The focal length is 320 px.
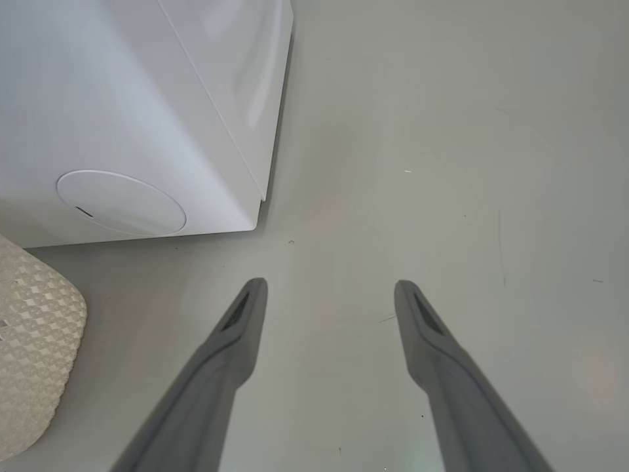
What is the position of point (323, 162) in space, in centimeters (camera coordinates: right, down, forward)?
(1.2, -8.8, 38.9)

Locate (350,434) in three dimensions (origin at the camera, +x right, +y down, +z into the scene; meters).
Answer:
(0.027, 0.147, 0.236)

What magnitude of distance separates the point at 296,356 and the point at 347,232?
0.129 meters

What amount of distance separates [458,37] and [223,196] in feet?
1.384

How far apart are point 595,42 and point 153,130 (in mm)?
540

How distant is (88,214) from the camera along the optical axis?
0.319m

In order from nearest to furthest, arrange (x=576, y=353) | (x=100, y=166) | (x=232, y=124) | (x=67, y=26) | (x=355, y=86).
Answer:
(x=67, y=26) → (x=576, y=353) → (x=100, y=166) → (x=232, y=124) → (x=355, y=86)

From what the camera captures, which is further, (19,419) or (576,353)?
(19,419)

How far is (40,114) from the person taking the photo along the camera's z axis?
217 millimetres

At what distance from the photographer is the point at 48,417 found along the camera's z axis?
0.296 meters

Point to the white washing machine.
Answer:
[64,98]

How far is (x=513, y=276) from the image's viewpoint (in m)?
0.270

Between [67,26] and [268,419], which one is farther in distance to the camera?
[268,419]

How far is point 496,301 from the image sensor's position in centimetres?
26.3

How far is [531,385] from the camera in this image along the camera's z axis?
0.741 ft

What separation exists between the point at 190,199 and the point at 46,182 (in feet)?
0.402

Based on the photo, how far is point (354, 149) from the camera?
391 millimetres

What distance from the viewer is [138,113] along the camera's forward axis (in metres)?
0.216
